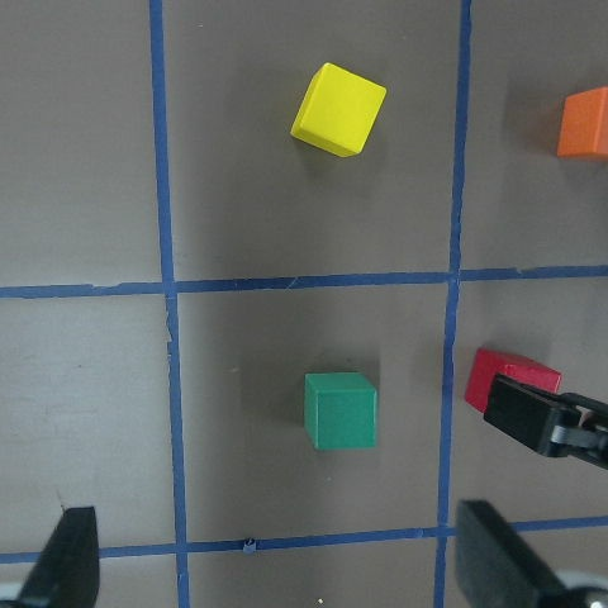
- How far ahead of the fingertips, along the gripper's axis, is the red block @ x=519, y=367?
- 30.5 cm
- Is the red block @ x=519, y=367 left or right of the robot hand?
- right
